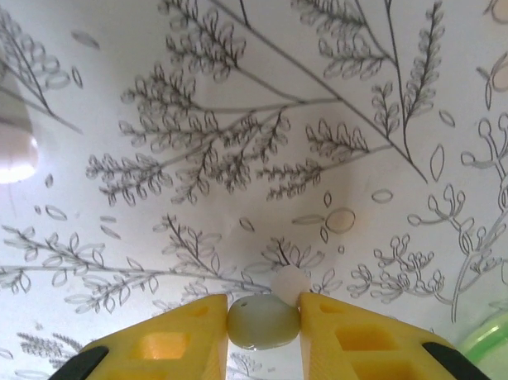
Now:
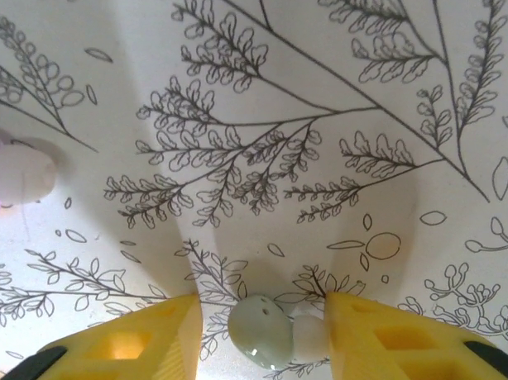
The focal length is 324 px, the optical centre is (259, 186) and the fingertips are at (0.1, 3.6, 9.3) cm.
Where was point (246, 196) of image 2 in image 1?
[222, 176]
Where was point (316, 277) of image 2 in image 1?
[282, 249]
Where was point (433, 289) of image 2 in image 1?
[380, 258]
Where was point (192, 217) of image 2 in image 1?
[171, 195]
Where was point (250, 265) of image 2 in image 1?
[223, 239]
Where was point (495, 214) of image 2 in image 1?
[431, 193]
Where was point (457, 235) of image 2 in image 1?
[401, 210]
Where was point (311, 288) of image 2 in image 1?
[277, 259]
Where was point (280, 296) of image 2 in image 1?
[249, 266]
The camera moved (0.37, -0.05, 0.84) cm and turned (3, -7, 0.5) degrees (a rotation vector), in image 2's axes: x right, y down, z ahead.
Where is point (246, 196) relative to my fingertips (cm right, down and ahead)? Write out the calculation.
Match in image 1: (222, 176)
Lens distortion: small
Corrected for the turn = (222, 176) rotated by (-3, 7, -0.5) degrees = (262, 193)
Shift in x = 262 - 246 = 16 px
Pixels from centre = 262 - 259 = 3 px
Depth = (focal length · move right - pixels from centre · move ahead) / shift = (324 · 0.37 - 3 · 0.84) / 16 = (119.88 - 2.52) / 16 = 117.36 / 16 = 7.3 cm
Right of the camera = (x - centre x) · depth / focal length = (246 - 259) · 7.3 / 324 = -0.3 cm
Down from the camera = (y - centre y) · depth / focal length = (196 - 186) · 7.3 / 324 = 0.2 cm
Offset = (right, down, depth) - fingertips = (-0.3, 0.2, 7.3) - (0.1, 3.6, 9.3) = (-0.4, -3.4, -2.0) cm
Would the fingertips close on that exact spot? no
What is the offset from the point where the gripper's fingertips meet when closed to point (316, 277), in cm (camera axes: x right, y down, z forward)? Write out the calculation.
Match in image 1: (282, 249)
Lens distortion: small
Corrected for the turn = (282, 249) rotated by (-3, 7, -0.5) degrees = (324, 268)
Shift in y = 268 - 277 = -9 px, too small to triangulate
Estimated depth ≈ 8.8 cm
Right of the camera = (x - centre x) · depth / focal length = (316 - 259) · 8.8 / 324 = 1.5 cm
Down from the camera = (y - centre y) · depth / focal length = (277 - 186) · 8.8 / 324 = 2.5 cm
Offset = (right, down, depth) - fingertips = (1.5, 2.5, 8.8) - (0.1, 3.6, 9.3) = (1.4, -1.1, -0.5) cm
Would the fingertips close on that exact spot? maybe
